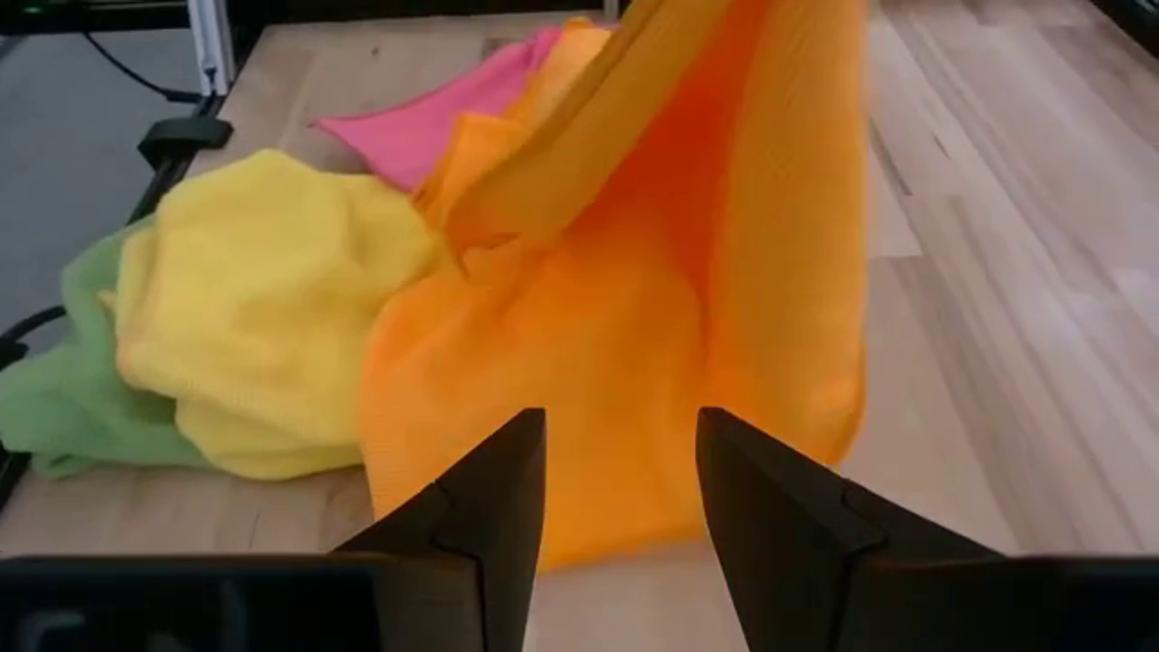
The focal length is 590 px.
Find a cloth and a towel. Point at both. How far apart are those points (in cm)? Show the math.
Cloth: pixel (283, 245), depth: about 28.0 cm
Towel: pixel (78, 419), depth: about 24.6 cm
Offset in the image plane: about 10.5 cm
Depth offset = 28.0 - 24.6 = 3.4 cm
Total distance = sqrt(offset in the image plane^2 + depth offset^2) = sqrt(10.5^2 + 3.4^2) = 11.0 cm
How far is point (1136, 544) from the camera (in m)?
0.242
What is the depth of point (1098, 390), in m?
0.285
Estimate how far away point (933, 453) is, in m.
0.267
